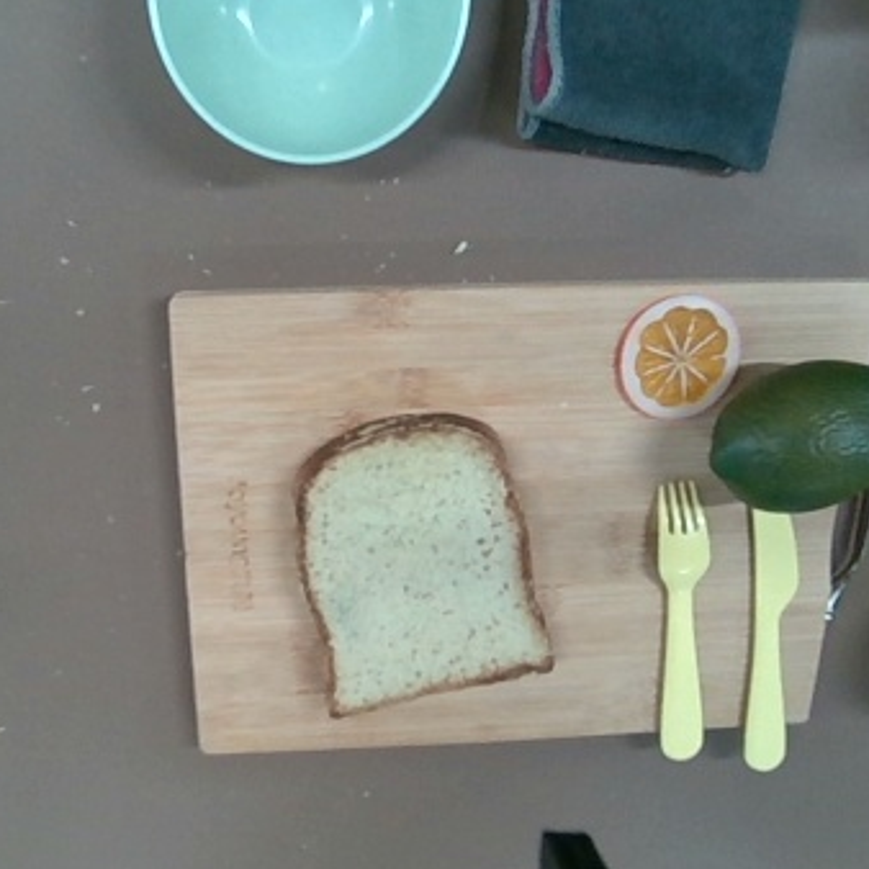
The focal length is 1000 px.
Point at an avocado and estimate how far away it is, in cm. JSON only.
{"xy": [816, 430], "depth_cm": 41.7}
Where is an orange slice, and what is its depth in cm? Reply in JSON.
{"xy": [680, 345], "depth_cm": 45.5}
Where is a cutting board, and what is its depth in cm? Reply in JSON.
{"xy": [278, 371], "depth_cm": 45.5}
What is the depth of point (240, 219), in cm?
44.5
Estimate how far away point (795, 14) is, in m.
0.413
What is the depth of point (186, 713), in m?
0.528
